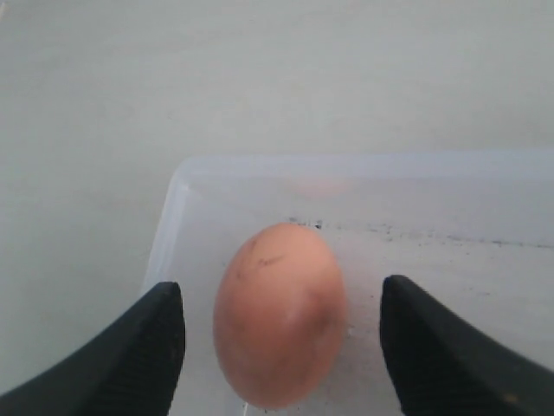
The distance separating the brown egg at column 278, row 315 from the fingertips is 2 millimeters.
